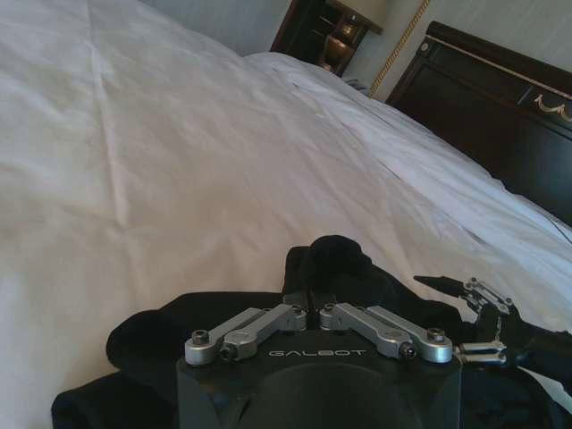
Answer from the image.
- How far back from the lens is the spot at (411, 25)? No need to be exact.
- Around 2238 millimetres.
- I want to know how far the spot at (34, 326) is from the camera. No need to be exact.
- 189 millimetres.
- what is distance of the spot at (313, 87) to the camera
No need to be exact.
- Looks like 1331 millimetres.
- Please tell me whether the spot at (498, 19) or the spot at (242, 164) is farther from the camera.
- The spot at (498, 19), by depth.
